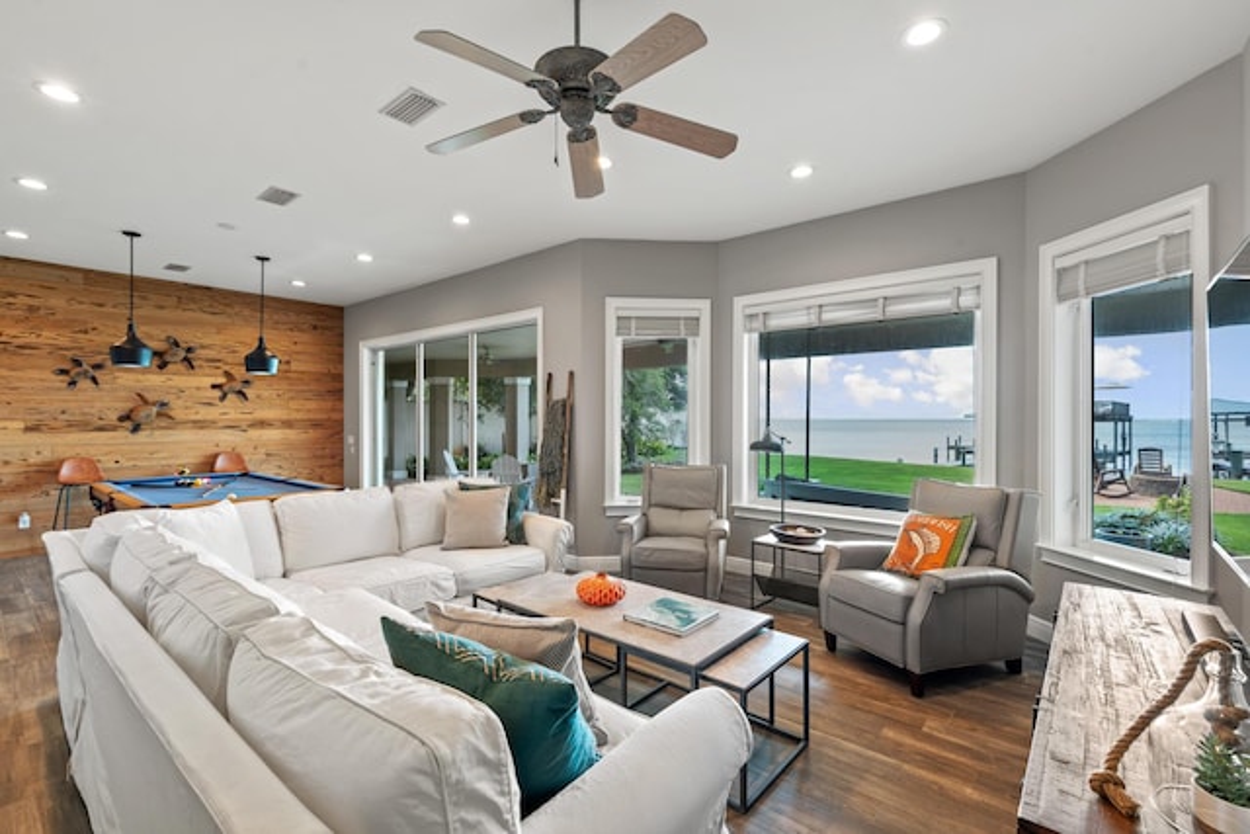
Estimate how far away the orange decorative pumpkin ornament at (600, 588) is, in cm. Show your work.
Endpoints: (574, 590), (625, 590)
Actual size ~ 23.2 cm
Apparent size = 625 - 574 = 51 px
Focal length ~ 590 px
Depth = focal length * actual size / apparent size = 590 * 23.2 / 51 = 268.4 cm
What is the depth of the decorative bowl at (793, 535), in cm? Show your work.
Endpoints: (769, 531), (825, 535)
Actual size ~ 36.3 cm
Apparent size = sqrt((825 - 769)**2 + (535 - 531)**2) = 56 px
Depth = focal length * actual size / apparent size = 590 * 36.3 / 56 = 382.4 cm
